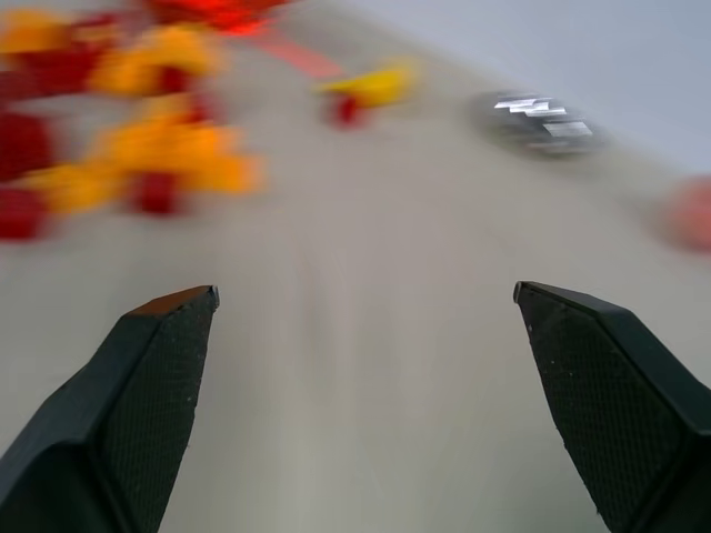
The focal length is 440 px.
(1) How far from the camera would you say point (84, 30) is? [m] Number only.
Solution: 0.353
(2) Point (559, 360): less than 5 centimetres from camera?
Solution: No.
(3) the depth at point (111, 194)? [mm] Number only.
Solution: 262
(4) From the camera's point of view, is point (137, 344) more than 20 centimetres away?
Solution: No.
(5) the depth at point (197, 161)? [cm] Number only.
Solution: 27.5
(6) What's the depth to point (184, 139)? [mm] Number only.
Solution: 275
